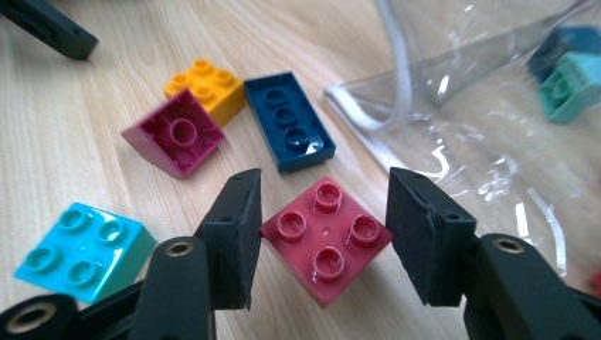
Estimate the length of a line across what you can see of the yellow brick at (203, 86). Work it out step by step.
True size ≈ 3.9 cm
Edge pixels: (177, 72), (241, 107)
Apparent size = √((241 - 177)² + (107 - 72)²) = 73 px
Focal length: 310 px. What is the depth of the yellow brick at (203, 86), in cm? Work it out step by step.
Depth = focal length · true size / apparent size = 310 · 3.9 / 73 = 16.6 cm
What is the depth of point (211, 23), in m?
0.24
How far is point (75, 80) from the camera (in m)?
0.19
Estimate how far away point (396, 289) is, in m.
0.13
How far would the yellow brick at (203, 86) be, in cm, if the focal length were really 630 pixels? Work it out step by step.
Depth = focal length · true size / apparent size = 630 · 3.9 / 73 = 33.7 cm
